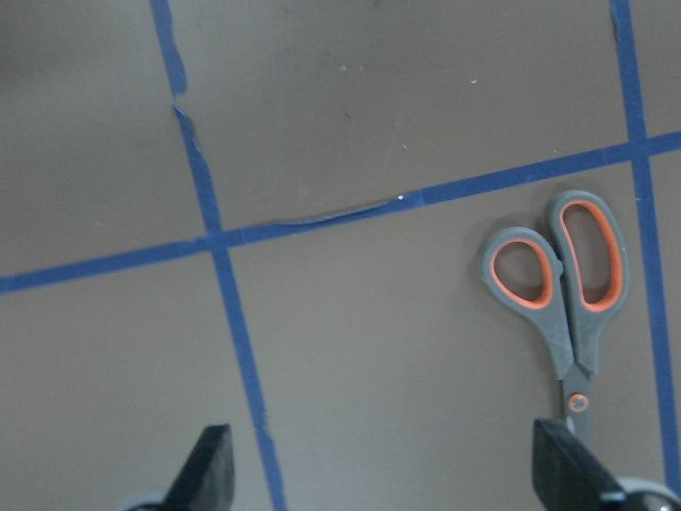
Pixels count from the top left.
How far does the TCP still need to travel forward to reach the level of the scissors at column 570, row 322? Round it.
Roughly 13 centimetres.
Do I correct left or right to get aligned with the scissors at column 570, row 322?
Should be right.
